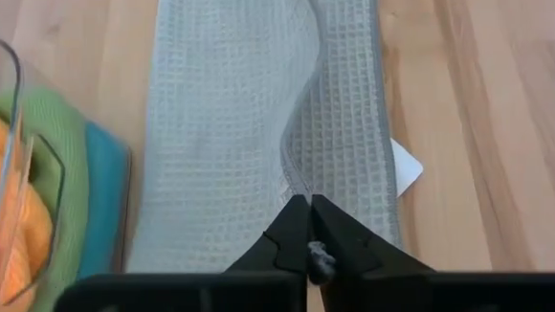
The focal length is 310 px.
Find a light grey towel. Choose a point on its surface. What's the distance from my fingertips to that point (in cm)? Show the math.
Where the fingertips would meet: at (309, 211), depth: about 11.0 cm
Light grey towel: at (266, 119), depth: about 23.1 cm
Ahead = object depth - fingertip depth = 23.1 - 11.0 = 12.1 cm
Right of the fingertips: about -2.1 cm
Down from the fingertips: about -4.7 cm
Straight-line distance = sqrt(ahead^2 + right^2 + down^2) = sqrt(12.1^2 + (-2.1)^2 + (-4.7)^2) = 13.1 cm
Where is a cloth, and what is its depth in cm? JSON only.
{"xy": [28, 256], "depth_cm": 15.0}
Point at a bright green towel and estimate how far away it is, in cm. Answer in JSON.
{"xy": [52, 119], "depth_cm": 17.6}
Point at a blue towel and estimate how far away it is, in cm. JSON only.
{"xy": [107, 152], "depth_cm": 21.1}
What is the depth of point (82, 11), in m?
0.28
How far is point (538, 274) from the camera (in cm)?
3.6
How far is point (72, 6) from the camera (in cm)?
28.8
